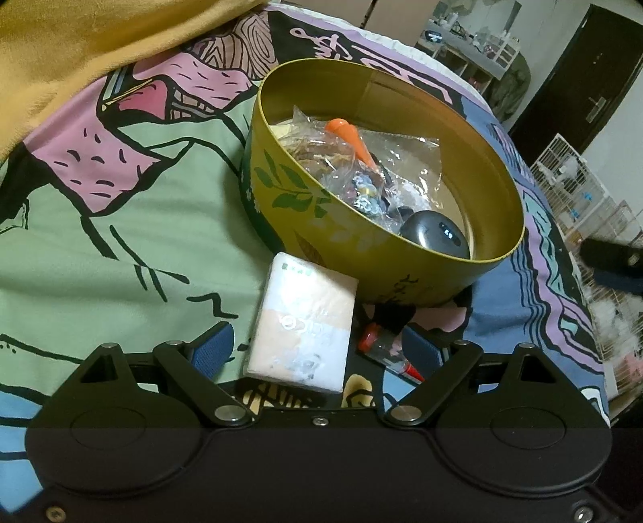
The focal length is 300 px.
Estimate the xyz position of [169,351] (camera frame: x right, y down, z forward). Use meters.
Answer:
(-0.049, 0.032, 0.085)

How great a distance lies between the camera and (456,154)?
1.137 ft

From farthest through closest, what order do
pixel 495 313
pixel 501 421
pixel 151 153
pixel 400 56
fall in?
pixel 400 56
pixel 495 313
pixel 151 153
pixel 501 421

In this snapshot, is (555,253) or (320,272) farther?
(555,253)

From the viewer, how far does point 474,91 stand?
2.537ft

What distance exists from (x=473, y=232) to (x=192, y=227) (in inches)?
11.80

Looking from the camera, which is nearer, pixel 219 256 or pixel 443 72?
pixel 219 256

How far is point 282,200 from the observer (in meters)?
0.192

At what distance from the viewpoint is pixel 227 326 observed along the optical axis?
0.126 metres

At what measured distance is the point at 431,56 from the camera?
179.2cm

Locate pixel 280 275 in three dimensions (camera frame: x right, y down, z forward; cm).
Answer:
(-2.3, 1.3, 17.3)

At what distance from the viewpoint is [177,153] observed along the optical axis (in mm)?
236

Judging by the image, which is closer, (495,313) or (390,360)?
(390,360)

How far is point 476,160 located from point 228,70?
0.344 m

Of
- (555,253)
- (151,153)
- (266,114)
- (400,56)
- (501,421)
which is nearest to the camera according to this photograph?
(501,421)

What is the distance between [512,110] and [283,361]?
11.123ft

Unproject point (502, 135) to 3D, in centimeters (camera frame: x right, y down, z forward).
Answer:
(45.7, -29.2, 60.4)

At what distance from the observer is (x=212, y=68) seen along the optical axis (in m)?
0.337

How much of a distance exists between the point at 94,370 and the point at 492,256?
12.24 inches

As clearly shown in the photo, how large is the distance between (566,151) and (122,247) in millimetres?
2198

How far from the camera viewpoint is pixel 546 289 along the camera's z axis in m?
0.310

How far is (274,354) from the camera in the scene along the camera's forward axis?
0.153 meters

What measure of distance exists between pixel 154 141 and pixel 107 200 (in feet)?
0.256
